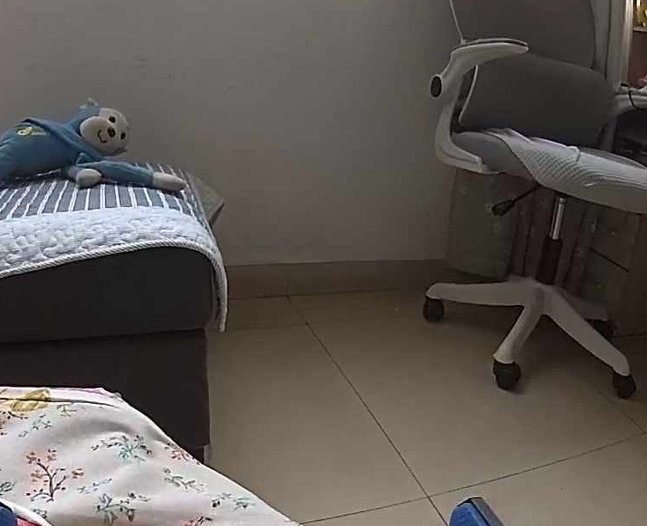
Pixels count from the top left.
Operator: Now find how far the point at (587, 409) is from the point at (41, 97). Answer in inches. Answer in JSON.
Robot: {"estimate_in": 53.2}
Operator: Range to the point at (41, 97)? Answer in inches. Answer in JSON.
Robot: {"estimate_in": 40.1}
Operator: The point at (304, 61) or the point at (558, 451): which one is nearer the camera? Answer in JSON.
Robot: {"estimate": "point at (558, 451)"}
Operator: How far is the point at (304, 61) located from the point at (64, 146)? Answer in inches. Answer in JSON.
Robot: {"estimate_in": 24.4}
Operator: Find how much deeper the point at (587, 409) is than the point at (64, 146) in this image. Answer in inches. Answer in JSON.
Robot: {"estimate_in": 7.1}
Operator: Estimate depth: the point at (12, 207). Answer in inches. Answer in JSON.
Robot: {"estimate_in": 25.8}
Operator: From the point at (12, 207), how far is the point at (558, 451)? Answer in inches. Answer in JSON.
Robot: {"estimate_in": 39.1}
